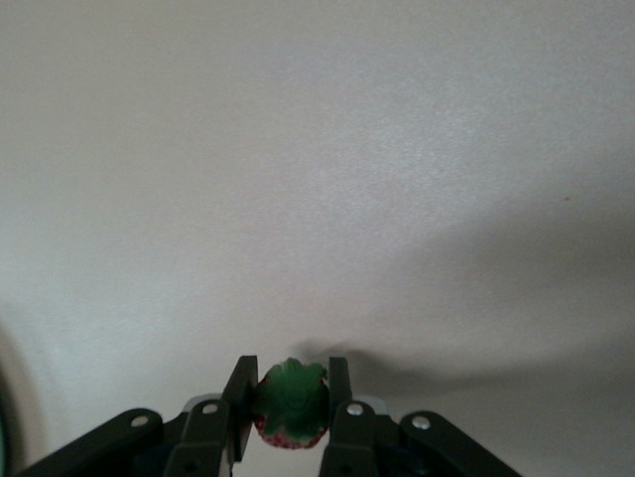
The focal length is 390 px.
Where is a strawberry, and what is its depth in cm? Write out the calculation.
Pixel: (290, 407)
Edges: (290, 358), (290, 448)
Size in the image = 448 - 358 = 90 px
Real size: about 3.1 cm
Distance from the camera = focal length * real size / size in the image = 390 * 3.1 / 90 = 13.4 cm
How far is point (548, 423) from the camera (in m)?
0.14
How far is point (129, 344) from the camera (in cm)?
23.3
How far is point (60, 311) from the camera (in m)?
0.26
